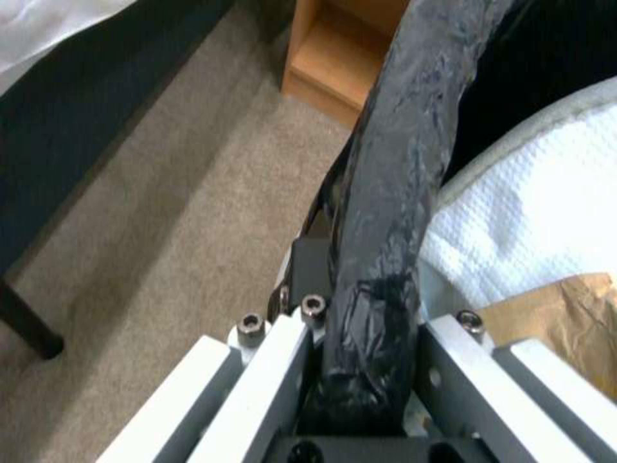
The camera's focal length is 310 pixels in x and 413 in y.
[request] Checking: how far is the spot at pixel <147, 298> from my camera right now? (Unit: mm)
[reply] approximately 507 millimetres
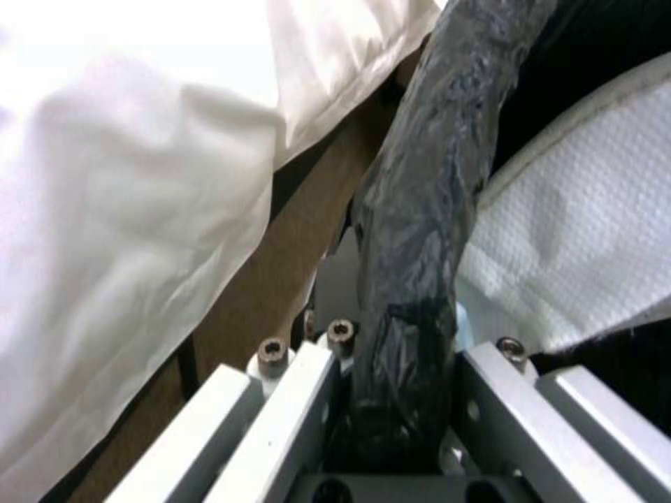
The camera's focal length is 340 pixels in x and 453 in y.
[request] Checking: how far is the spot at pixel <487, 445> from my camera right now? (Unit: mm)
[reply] approximately 76 millimetres
